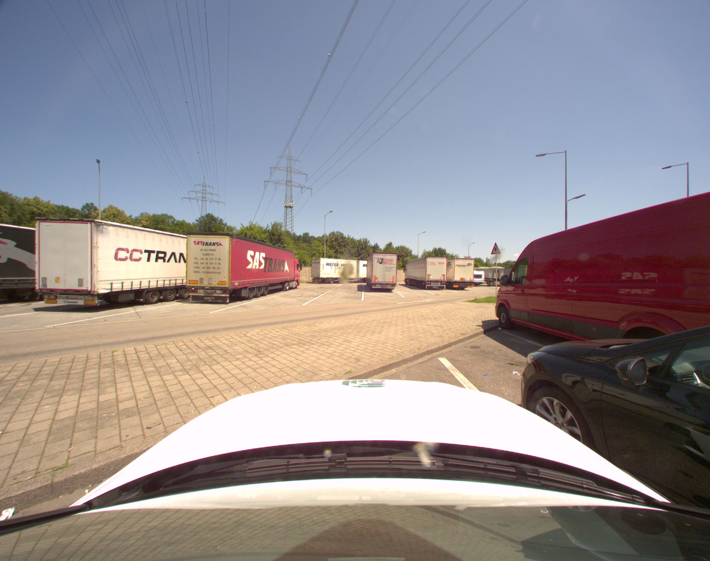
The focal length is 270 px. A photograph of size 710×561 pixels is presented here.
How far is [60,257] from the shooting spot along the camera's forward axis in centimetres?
1144

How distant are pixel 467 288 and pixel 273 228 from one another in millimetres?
32274

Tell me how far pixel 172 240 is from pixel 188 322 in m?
9.03

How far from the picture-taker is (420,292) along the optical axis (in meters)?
27.2

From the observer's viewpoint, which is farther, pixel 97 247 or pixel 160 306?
pixel 160 306

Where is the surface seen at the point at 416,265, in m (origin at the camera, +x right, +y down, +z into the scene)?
(8.05, -1.83, 37.96)

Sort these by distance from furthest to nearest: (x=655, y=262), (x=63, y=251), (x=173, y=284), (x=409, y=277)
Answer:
(x=409, y=277), (x=173, y=284), (x=63, y=251), (x=655, y=262)

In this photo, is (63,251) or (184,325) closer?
(184,325)

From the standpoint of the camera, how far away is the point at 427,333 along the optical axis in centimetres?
686

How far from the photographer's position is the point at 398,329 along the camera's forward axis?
737 centimetres

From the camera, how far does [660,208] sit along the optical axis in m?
3.63

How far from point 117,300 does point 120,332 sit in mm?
6765

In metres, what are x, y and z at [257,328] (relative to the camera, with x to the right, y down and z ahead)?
(-3.08, 1.48, 7.95)

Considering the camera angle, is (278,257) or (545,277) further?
(278,257)

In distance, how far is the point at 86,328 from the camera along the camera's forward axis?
847cm

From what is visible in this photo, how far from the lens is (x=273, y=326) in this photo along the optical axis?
833cm

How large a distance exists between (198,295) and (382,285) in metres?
16.5

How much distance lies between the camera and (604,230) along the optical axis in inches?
178

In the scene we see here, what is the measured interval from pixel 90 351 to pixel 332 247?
51210 millimetres

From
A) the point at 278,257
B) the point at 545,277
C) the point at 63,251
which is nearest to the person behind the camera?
the point at 545,277

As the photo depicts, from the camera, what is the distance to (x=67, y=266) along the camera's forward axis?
37.6 feet

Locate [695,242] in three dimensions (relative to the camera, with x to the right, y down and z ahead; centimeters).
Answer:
(403, -43, 319)

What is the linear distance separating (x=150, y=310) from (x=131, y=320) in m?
2.68
